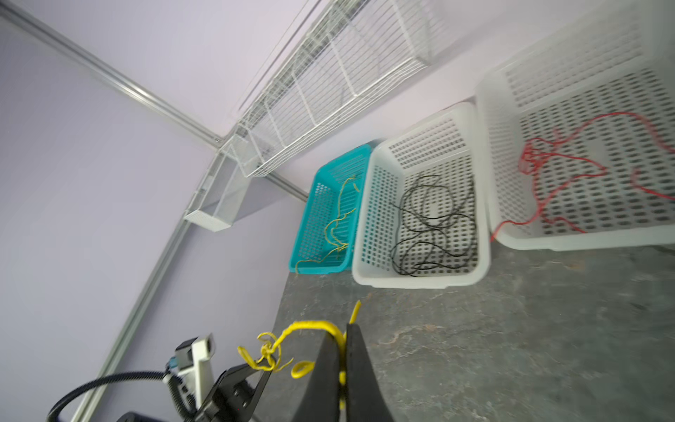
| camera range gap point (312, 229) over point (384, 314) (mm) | 247 |
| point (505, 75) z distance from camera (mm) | 450 |
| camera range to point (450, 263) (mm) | 457 |
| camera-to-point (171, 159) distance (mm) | 764 |
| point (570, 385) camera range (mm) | 295 |
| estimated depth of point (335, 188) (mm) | 855 |
